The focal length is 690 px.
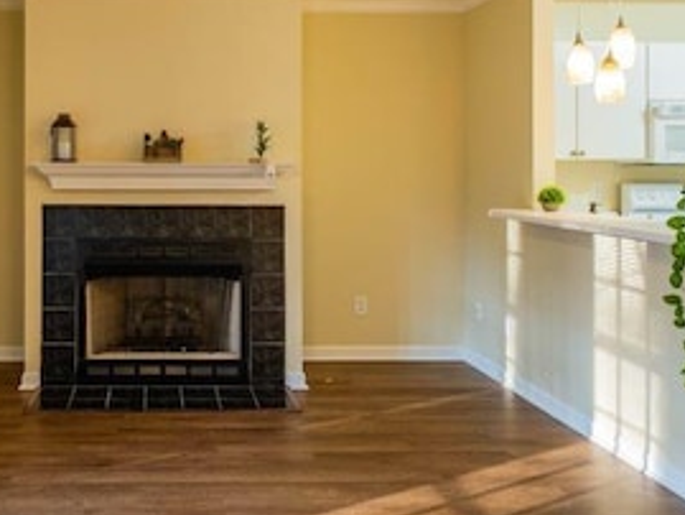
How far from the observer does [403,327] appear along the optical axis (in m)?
5.01

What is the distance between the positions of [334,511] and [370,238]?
2287 millimetres

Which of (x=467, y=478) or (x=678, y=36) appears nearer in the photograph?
(x=467, y=478)

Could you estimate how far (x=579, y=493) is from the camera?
130 inches

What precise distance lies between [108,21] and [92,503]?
2.60 meters

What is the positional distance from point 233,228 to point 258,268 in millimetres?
284

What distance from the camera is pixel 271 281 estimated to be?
13.7 feet

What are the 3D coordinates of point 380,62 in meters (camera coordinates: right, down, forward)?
(0.23, -1.32, 4.74)

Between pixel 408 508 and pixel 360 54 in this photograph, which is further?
pixel 360 54

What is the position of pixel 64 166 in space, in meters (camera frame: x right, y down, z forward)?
(-1.57, -0.50, 3.66)

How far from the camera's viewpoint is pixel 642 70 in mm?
4625

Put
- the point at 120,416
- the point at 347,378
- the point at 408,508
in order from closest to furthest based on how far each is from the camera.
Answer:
the point at 408,508 < the point at 120,416 < the point at 347,378

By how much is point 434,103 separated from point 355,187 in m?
0.78

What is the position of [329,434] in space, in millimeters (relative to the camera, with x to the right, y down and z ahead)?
(-104, 848, 3629)

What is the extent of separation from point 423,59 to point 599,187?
1406 millimetres

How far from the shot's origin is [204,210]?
4.05m

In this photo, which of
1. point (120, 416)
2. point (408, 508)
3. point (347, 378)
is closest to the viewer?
point (408, 508)

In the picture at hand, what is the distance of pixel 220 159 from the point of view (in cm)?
407

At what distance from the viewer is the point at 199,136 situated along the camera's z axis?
13.2ft

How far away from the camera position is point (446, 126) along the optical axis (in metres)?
4.93

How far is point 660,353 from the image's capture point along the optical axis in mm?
3471

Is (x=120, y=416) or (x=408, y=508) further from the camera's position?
(x=120, y=416)

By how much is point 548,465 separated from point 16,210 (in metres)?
3.26
